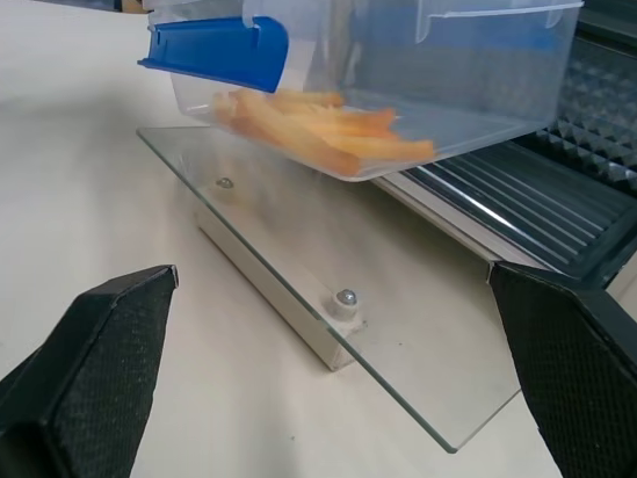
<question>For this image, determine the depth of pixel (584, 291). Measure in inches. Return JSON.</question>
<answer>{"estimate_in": 2.9}</answer>
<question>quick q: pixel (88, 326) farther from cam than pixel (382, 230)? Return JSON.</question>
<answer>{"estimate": false}</answer>
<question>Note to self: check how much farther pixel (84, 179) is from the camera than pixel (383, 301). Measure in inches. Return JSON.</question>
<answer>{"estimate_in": 1.9}</answer>
